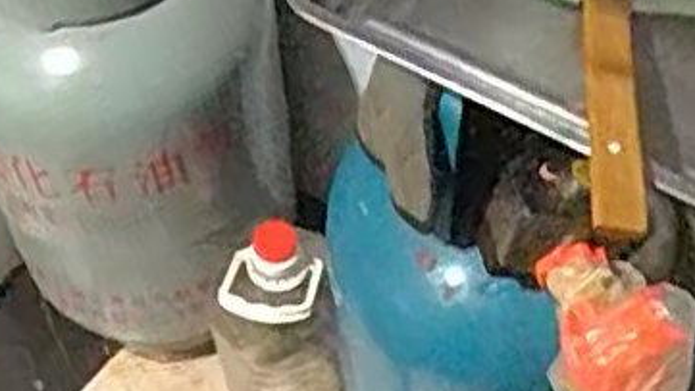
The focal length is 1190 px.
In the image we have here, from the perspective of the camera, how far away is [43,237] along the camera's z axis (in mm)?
1227

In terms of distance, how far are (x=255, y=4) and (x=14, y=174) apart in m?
0.288

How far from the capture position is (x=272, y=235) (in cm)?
117.6

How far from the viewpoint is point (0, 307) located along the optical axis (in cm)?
147.5

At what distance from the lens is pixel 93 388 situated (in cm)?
141.5

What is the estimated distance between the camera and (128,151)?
1.082m

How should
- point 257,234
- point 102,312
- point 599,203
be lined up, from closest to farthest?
point 599,203
point 257,234
point 102,312

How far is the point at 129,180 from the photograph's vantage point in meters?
1.123

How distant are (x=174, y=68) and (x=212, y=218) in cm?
15.9

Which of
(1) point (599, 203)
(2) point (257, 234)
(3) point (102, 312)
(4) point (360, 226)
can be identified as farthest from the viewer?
(3) point (102, 312)

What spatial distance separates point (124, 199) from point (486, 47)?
455 millimetres

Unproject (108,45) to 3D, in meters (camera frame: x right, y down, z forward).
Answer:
(-0.217, -0.137, 1.090)

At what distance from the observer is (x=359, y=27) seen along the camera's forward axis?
79.8 centimetres

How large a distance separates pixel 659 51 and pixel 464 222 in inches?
7.27

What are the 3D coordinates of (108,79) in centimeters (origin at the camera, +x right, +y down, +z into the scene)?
(-22.6, -11.0, 113.8)

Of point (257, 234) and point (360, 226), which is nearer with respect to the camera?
point (360, 226)

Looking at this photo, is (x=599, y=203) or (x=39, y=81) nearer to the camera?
(x=599, y=203)

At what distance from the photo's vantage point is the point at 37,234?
122.9 cm

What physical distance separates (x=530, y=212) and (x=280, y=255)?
0.429 m

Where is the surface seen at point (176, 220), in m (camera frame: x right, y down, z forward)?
(-0.170, 0.025, 1.193)

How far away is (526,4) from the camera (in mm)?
804

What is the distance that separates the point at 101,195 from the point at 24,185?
0.087 meters

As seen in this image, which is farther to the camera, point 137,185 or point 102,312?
point 102,312
